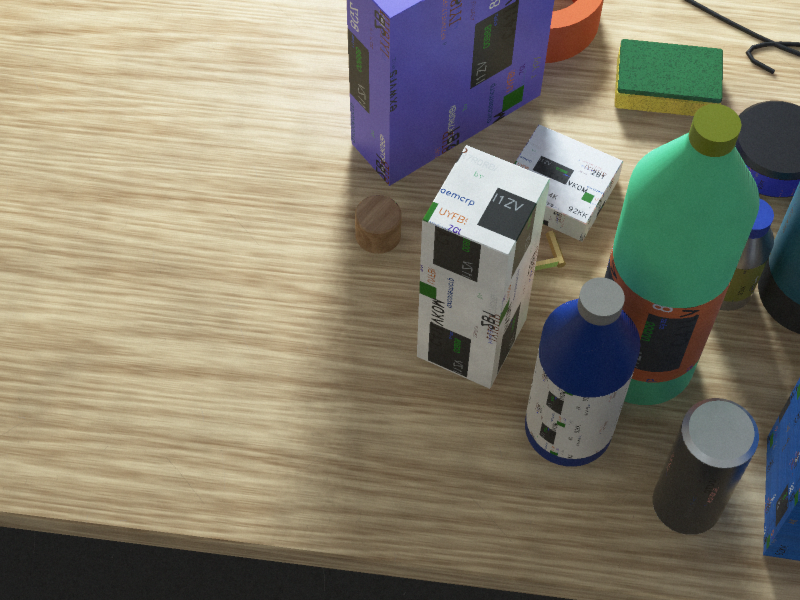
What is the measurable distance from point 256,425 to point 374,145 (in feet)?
0.873

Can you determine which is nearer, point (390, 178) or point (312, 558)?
point (312, 558)

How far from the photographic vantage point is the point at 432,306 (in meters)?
1.081

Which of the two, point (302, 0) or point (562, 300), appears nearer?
point (562, 300)

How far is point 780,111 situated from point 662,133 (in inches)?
4.06

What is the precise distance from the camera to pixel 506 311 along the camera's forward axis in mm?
1064

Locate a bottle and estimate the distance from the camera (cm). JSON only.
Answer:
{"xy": [681, 248], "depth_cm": 94.3}

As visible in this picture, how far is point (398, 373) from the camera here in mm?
1154

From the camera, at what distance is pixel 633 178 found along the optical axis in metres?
0.964

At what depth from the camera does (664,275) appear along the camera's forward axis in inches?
38.44

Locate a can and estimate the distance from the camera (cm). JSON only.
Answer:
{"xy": [704, 465], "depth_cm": 97.8}

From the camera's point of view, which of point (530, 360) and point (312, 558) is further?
point (530, 360)

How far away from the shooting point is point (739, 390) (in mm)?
1149

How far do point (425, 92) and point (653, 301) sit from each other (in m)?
0.282

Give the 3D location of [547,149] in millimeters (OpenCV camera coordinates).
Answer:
(127, -130, 1233)

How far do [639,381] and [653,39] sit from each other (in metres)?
0.383

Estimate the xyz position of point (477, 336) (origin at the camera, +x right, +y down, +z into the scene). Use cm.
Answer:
(5.9, 2.8, 108.6)

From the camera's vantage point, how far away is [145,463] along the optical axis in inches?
43.80

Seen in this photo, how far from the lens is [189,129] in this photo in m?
1.276
